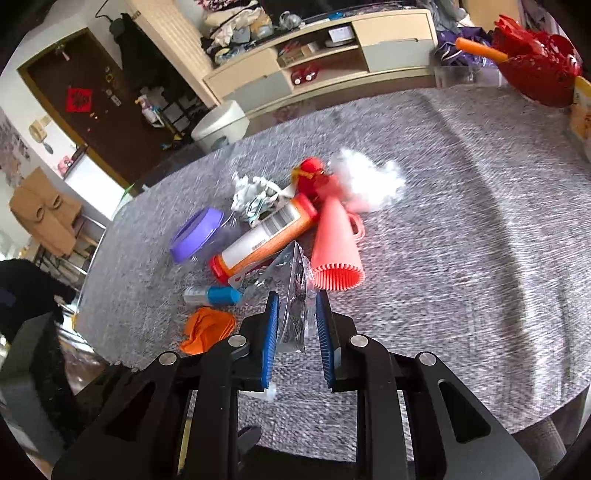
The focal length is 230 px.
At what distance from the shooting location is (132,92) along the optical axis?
1425 millimetres

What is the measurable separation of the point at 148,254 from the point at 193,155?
0.889 feet

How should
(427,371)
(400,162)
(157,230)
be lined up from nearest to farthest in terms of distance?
(427,371)
(400,162)
(157,230)

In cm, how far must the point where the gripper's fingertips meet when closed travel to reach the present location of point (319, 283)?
3.2

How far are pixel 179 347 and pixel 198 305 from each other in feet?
0.17

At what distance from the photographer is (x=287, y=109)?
15.25 inches

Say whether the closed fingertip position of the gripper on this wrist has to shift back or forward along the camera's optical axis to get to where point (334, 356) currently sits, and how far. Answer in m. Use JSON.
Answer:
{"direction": "back", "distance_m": 0.057}

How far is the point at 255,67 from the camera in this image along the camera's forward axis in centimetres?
108.0

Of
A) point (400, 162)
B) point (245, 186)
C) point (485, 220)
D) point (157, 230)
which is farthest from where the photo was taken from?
point (157, 230)

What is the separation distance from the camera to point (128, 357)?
8.32 inches

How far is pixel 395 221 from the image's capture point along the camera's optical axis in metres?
0.17

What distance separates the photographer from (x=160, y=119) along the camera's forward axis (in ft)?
5.41

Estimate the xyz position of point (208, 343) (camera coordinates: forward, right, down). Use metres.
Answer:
(0.156, -0.067, 0.078)

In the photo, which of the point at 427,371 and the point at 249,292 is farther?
the point at 249,292

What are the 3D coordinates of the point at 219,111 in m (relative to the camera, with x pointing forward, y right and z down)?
(1.142, -0.448, -0.781)

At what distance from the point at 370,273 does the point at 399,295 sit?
0.03 m

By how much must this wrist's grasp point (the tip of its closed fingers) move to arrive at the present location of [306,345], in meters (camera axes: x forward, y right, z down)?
(0.016, 0.007, 0.034)

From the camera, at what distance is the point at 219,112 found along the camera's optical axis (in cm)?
113.3

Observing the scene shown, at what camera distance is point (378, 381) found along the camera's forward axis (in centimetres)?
5.6

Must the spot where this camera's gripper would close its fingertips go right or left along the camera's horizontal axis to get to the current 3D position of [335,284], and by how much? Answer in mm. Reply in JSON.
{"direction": "right", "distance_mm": 27}

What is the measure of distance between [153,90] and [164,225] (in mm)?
2096

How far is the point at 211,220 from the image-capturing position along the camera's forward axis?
0.21 m

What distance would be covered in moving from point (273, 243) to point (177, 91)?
211.3 cm

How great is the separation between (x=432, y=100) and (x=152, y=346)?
467 mm

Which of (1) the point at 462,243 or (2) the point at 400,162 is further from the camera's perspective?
(2) the point at 400,162

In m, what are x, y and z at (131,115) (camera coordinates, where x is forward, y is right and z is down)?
(1.654, -1.735, -1.345)

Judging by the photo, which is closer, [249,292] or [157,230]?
[249,292]
